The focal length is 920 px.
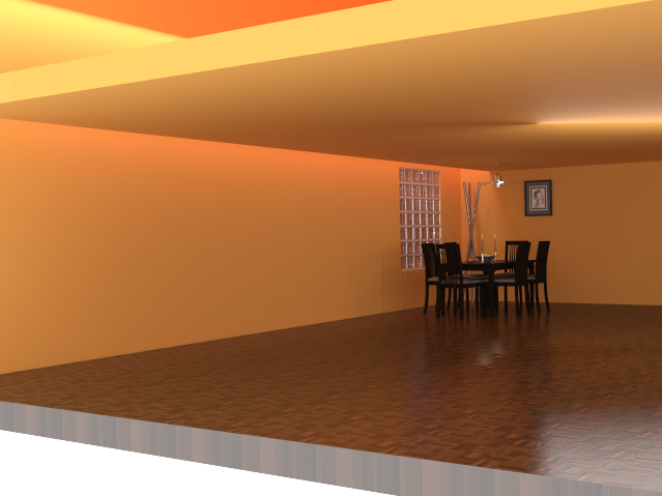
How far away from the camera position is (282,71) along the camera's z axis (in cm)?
444

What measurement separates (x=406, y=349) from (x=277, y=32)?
12.2ft

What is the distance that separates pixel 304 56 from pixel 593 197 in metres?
8.09

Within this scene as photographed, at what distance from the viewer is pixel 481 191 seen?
482 inches

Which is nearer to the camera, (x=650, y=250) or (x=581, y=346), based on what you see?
(x=581, y=346)

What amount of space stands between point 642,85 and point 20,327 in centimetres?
442

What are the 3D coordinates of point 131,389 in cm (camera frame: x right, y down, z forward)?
(-122, 87, 559)

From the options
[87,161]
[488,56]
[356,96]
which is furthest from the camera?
[87,161]

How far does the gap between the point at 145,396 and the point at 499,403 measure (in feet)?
6.67

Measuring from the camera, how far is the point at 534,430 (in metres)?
4.26

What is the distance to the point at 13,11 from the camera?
21.2ft

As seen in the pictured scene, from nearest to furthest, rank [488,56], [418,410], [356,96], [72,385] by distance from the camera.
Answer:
[488,56]
[418,410]
[356,96]
[72,385]

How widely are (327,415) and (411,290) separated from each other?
6650 millimetres

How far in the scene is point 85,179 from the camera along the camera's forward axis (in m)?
6.99

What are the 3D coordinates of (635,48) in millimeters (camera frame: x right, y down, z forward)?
(1338, -879, 4050)

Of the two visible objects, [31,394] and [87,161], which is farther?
[87,161]

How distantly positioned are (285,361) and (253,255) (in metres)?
2.16

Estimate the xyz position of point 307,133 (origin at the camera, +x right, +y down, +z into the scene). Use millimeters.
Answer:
(-185, -892, 7118)

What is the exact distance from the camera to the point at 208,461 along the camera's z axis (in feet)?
14.4

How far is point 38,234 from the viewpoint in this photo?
6626 millimetres

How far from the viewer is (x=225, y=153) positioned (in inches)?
329

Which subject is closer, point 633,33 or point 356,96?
point 633,33

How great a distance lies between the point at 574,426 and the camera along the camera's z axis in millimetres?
4334
